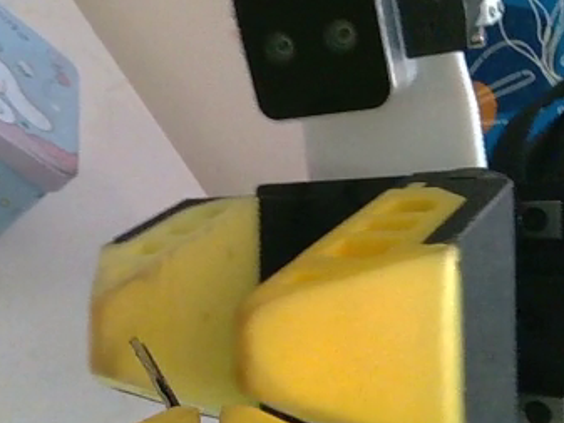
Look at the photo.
far object the spot at pixel (345, 191) vs the spot at pixel (330, 412):
the spot at pixel (345, 191)
camera-nearest of the spot at pixel (29, 355) and the spot at pixel (484, 365):
the spot at pixel (484, 365)
the spot at pixel (340, 407) camera depth:
10 centimeters
the spot at pixel (251, 129) range from camera:
75 centimeters
the spot at pixel (345, 87) camera depth:
17 centimeters
est. distance the spot at pixel (330, 412) to the spot at pixel (345, 87):
9 centimeters
distance from the spot at pixel (345, 191) to the spot at pixel (484, 365):
7 centimeters
